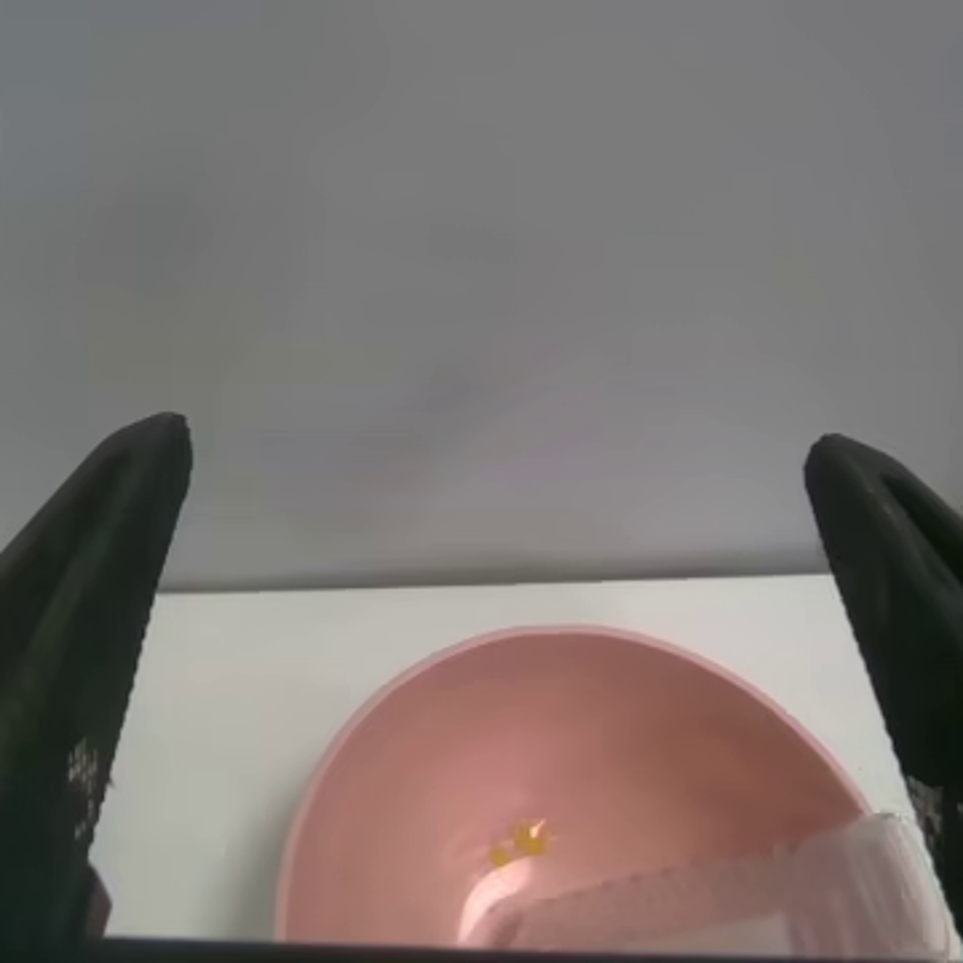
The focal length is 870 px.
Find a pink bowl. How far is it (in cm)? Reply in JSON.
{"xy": [565, 761], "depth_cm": 26.6}
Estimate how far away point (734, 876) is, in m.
0.232
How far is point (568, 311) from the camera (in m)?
0.243
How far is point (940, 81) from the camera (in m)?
0.198
